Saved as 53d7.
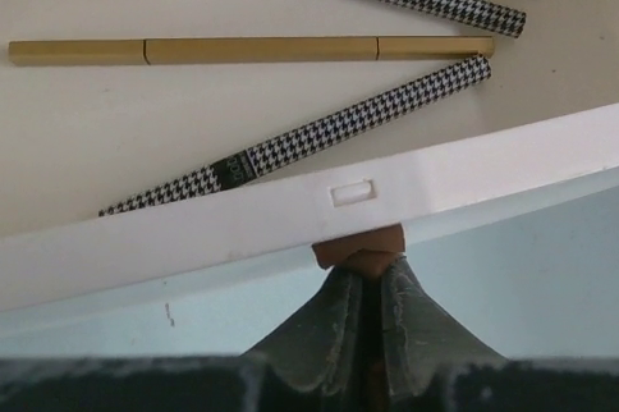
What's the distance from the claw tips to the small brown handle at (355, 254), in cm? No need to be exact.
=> 2cm
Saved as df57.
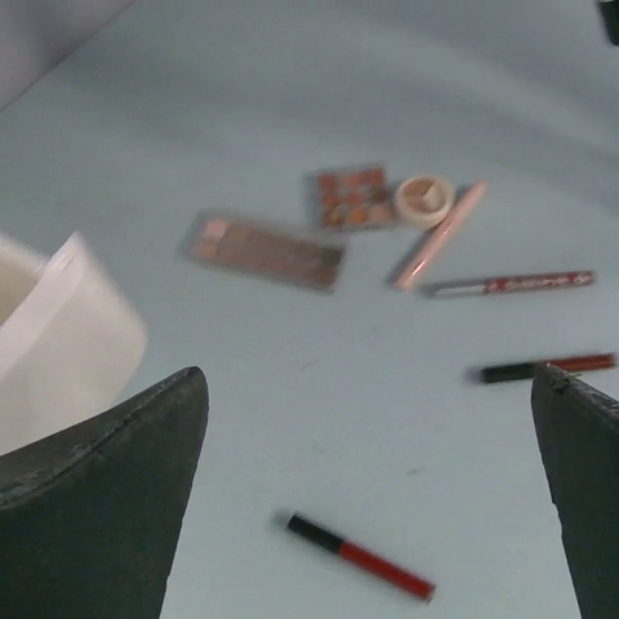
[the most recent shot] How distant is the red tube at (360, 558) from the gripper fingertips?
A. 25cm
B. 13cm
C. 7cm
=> A
